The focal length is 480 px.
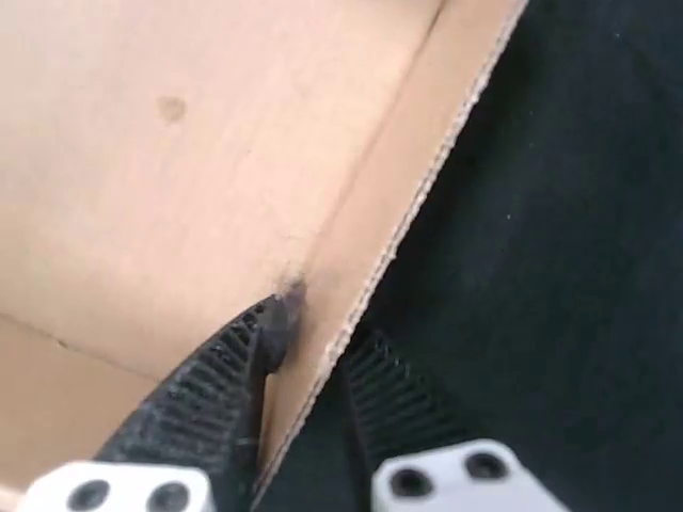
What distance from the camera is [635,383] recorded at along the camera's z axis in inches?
5.86

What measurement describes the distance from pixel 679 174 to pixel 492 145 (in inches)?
2.27

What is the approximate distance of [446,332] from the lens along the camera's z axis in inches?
5.52

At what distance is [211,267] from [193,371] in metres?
0.038

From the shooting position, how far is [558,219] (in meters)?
0.139

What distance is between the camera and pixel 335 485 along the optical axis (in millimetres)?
144

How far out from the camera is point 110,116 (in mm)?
124

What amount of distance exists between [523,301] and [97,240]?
0.391ft

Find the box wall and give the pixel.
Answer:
(427, 161)

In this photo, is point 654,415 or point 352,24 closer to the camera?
point 352,24

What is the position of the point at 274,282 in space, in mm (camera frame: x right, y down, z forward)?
(-17, 9, 134)

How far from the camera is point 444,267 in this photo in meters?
0.137

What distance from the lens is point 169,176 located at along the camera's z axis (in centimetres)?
12.7

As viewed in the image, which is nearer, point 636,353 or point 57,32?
point 57,32

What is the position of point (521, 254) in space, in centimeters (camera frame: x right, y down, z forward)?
(5.3, 0.1, 13.9)

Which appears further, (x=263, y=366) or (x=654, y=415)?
(x=654, y=415)

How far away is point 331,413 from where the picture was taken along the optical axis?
5.51 inches

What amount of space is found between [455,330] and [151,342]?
85mm
